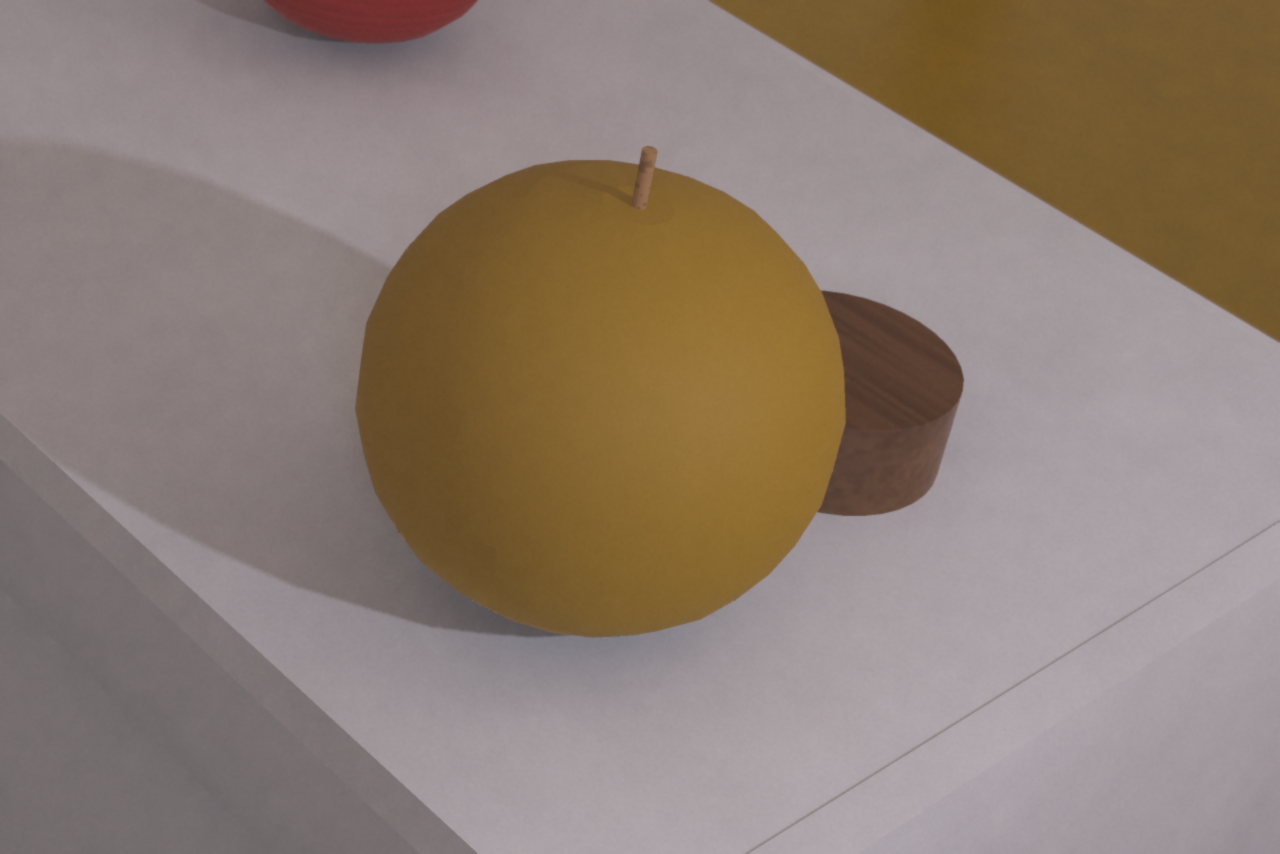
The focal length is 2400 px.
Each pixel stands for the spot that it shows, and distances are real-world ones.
What distance is there between point [37, 556] and point [105, 394]? No need to be exact.
Answer: 0.18m
How far is point [619, 338] away from point [112, 643]? No need to be exact.
Answer: 0.27m
Please report the distance between the lens and point [37, 556]. No need to be exact.
Answer: 0.61m
closer to camera: point [8, 203] or point [112, 643]?
Answer: point [8, 203]
